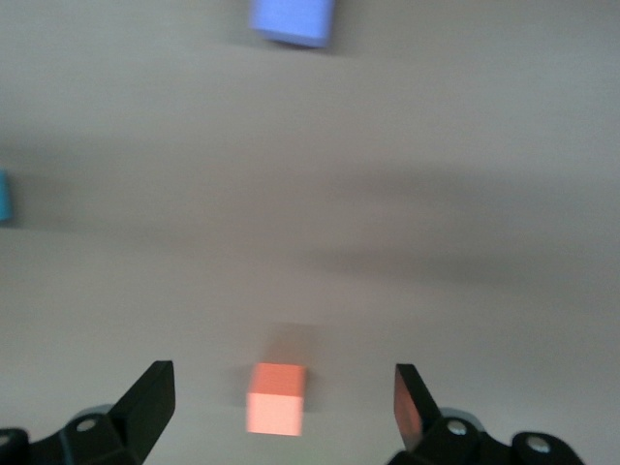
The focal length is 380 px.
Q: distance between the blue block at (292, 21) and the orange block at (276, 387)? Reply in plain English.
Measured in 3D, the distance from the blue block at (292, 21) to the orange block at (276, 387) is 40.5 centimeters.

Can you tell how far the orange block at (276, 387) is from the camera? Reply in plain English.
The estimated depth of the orange block at (276, 387) from the camera is 47.0 centimeters.

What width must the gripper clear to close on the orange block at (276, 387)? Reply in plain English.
Side to side, the width of the orange block at (276, 387) is about 6.8 centimeters.

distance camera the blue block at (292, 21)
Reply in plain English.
Relative to the camera, the blue block at (292, 21) sits at a depth of 32.1 centimeters.

